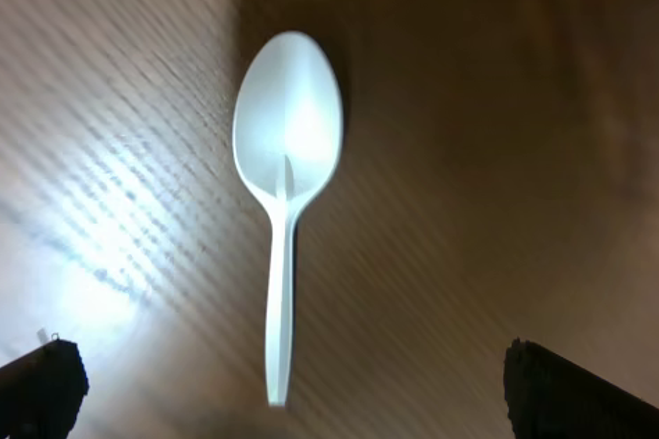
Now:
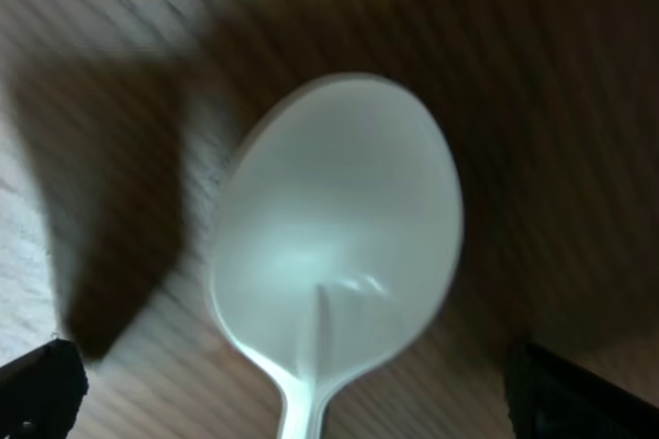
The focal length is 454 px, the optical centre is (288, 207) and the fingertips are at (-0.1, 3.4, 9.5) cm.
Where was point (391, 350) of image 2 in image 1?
[321, 183]
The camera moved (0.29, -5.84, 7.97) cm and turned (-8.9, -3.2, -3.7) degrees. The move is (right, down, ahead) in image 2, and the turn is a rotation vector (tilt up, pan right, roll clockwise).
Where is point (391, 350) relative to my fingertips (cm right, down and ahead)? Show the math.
In image 1: (321, 183)
Lens distortion: small
Corrected for the turn = (321, 183) rotated by (8.9, 3.2, 3.7) degrees = (351, 114)
Disparity in y = 114 - 350 = -236 px
Pixels from centre = 114 - 207 = -93 px
Depth = (focal length * move down - pixels from centre * move ahead) / disparity = (454 * (-5.84) - (-93) * 7.97) / (-236) = (-2651.36 - (-741.21)) / (-236) = -1910.15 / (-236) = 8.1 cm
Right of the camera = (x - centre x) * depth / focal length = (391 - 288) * 8.1 / 454 = 1.8 cm
Down from the camera = (y - centre y) * depth / focal length = (350 - 207) * 8.1 / 454 = 2.6 cm
Offset = (right, down, depth) - fingertips = (1.8, 2.6, 8.1) - (-0.1, 3.4, 9.5) = (1.9, -0.8, -1.4) cm
Between the fingers? maybe
